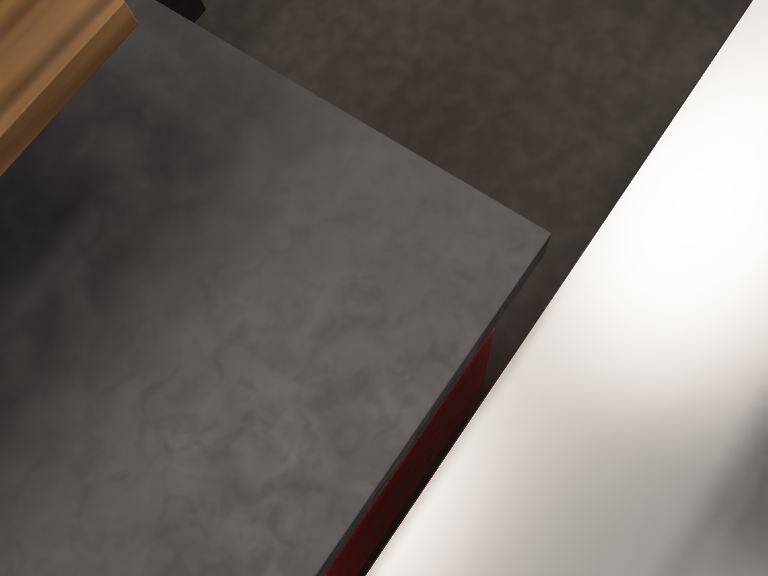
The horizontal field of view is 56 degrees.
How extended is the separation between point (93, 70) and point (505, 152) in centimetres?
107.3

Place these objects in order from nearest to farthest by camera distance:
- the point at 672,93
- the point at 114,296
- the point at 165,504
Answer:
the point at 165,504
the point at 114,296
the point at 672,93

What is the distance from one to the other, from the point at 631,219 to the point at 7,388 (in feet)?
2.18

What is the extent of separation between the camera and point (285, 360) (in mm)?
668

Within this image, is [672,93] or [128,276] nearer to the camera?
[128,276]

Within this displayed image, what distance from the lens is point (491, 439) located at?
746 millimetres

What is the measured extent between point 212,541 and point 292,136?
39.4 centimetres

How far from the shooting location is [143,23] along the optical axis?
31.66 inches

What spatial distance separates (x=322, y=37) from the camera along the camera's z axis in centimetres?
168.1

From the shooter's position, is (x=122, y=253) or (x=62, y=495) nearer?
(x=62, y=495)

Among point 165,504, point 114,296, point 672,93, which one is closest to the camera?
point 165,504

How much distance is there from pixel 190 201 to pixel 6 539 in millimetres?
350

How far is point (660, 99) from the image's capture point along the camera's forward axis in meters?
1.55

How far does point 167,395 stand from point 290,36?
123.0 cm

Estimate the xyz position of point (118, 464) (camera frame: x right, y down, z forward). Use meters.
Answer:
(-0.238, 0.158, 0.652)

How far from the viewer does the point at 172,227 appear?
722 mm

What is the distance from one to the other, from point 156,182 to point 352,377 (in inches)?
11.37

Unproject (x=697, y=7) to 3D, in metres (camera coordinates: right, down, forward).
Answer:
(0.696, -0.623, 1.614)

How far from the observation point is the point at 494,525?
0.72m

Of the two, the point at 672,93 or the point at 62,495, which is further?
the point at 672,93

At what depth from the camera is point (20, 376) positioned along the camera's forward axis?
0.69 m

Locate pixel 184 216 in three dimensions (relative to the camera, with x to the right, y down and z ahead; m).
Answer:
(-0.199, -0.071, 0.724)

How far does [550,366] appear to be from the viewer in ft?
2.51
